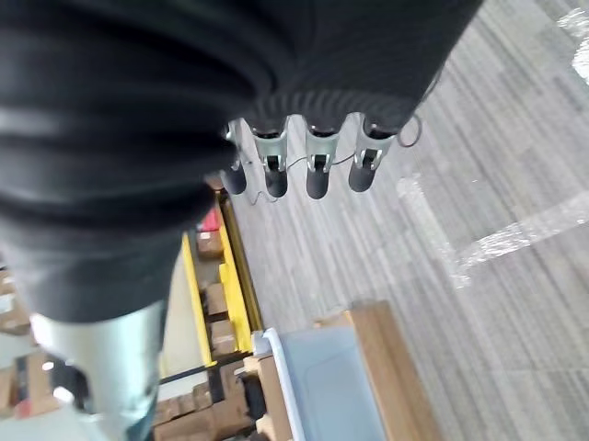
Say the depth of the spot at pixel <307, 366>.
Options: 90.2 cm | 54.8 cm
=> 90.2 cm
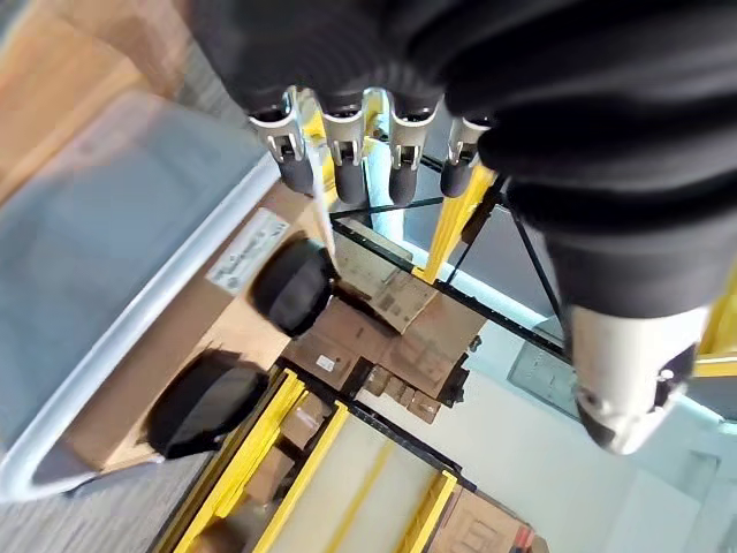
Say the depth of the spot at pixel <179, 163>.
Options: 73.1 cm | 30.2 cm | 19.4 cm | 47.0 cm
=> 47.0 cm
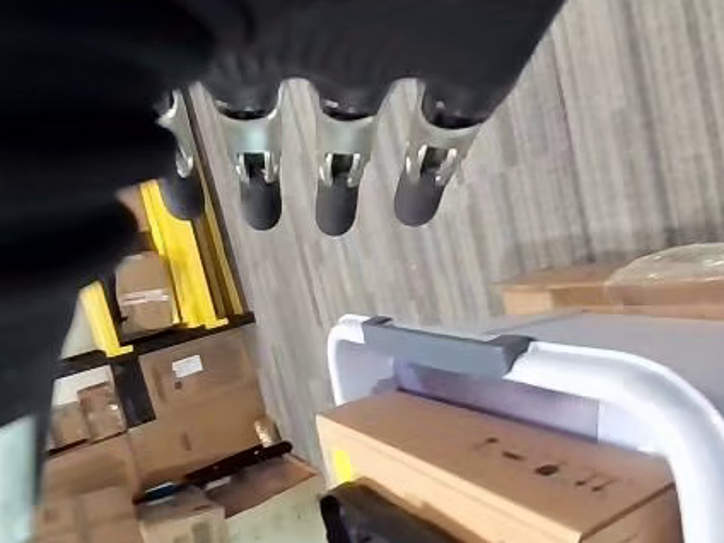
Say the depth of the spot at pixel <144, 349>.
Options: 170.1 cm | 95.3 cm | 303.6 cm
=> 170.1 cm
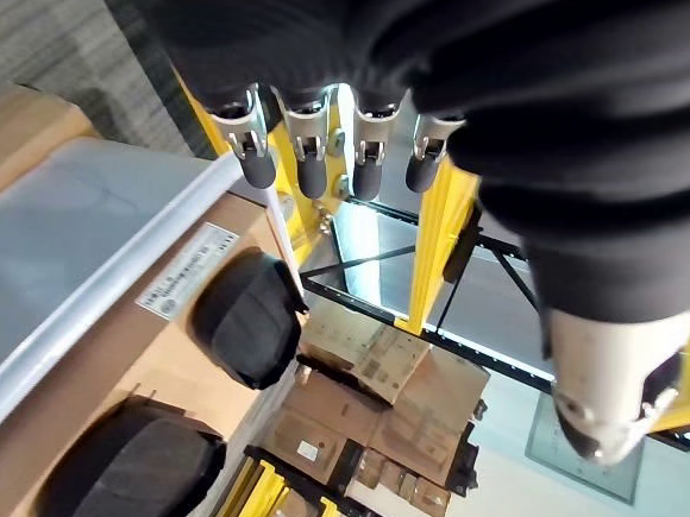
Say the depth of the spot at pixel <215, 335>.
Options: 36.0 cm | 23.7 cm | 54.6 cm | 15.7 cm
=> 36.0 cm
